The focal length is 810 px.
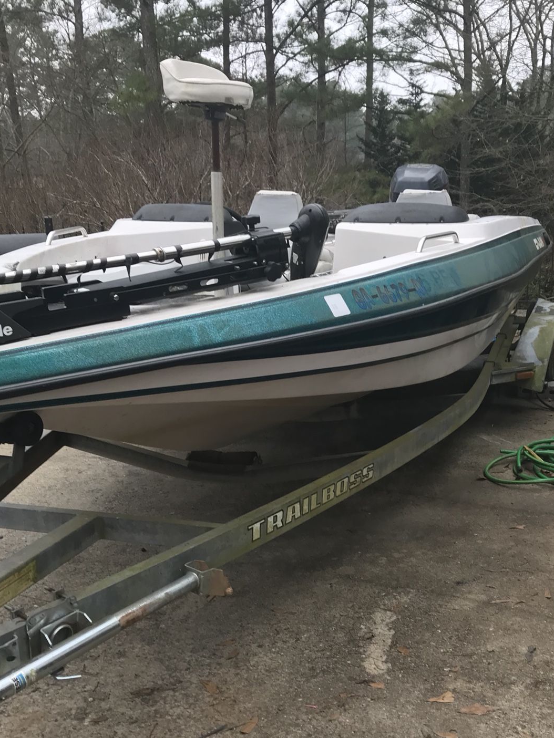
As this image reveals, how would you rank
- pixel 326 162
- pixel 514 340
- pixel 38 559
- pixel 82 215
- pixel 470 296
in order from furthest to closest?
pixel 326 162 > pixel 82 215 > pixel 514 340 > pixel 470 296 > pixel 38 559

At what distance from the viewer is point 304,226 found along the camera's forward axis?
3172 mm

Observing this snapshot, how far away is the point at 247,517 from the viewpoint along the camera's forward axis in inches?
93.8

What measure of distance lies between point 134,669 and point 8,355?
3.33 feet

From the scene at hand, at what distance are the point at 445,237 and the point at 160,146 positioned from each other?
7.14 meters

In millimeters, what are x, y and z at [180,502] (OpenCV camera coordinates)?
(-438, 610, 3683)

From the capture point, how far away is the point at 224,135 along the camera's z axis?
1275 centimetres

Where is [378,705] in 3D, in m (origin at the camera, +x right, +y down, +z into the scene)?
(0.27, 0.91, 2.14)

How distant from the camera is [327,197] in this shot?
11238mm

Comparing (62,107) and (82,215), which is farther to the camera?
(62,107)

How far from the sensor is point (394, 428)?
4.63 m

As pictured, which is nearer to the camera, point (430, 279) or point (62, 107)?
point (430, 279)

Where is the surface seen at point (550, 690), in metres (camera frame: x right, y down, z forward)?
(0.75, 0.88, 2.16)

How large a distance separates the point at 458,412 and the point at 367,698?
5.59ft

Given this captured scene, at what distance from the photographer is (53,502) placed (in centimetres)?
366

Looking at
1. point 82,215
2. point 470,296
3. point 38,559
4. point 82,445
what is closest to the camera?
point 38,559

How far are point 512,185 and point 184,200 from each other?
22.6ft

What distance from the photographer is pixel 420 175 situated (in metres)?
5.99

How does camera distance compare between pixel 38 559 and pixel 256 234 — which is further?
pixel 256 234

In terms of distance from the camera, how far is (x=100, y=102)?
1557cm

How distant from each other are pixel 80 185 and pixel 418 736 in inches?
380

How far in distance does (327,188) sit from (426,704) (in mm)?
10283

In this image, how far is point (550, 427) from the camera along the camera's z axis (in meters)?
4.55
